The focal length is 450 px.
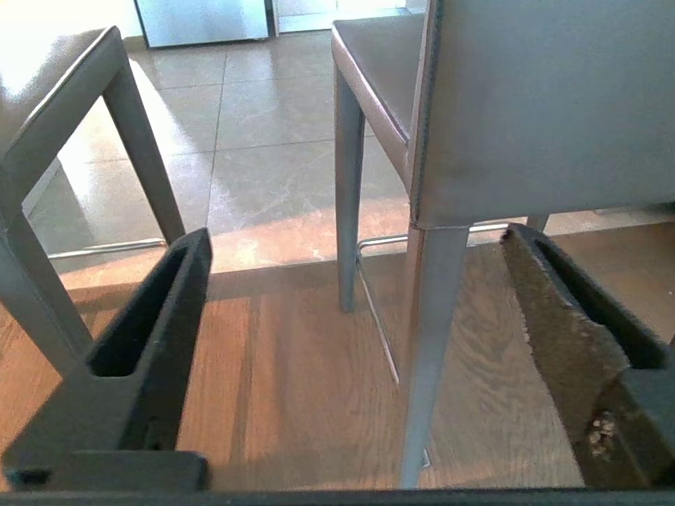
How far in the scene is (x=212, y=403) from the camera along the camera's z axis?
2.645 feet

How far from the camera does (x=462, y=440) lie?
0.759 m

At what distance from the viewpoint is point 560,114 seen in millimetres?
283

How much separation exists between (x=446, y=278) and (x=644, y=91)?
18.2 centimetres

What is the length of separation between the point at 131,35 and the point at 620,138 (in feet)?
8.501

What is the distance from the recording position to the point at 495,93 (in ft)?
0.884

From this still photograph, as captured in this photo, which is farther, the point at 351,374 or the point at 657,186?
the point at 351,374

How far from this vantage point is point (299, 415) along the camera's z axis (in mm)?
791

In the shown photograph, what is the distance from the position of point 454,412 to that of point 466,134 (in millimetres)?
628

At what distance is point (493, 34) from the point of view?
24.7cm

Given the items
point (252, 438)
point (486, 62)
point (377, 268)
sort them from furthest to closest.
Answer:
point (377, 268) > point (252, 438) > point (486, 62)

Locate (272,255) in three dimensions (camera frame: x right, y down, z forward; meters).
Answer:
(-0.156, 0.006, 1.082)

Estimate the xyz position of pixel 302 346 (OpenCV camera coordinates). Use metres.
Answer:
(-0.069, 0.185, 0.892)

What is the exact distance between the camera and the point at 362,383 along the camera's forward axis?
32.92 inches

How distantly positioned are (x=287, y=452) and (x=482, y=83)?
665mm

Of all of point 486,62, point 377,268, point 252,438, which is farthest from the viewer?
point 377,268

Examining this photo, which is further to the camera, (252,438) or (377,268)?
(377,268)

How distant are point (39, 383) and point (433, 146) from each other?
86.6 cm

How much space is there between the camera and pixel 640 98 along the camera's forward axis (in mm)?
281

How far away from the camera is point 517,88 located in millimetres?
269

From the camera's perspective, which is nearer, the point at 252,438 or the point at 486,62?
the point at 486,62

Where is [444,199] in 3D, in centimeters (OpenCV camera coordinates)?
(7.5, -3.8, 32.1)

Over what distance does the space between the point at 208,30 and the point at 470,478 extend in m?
2.259
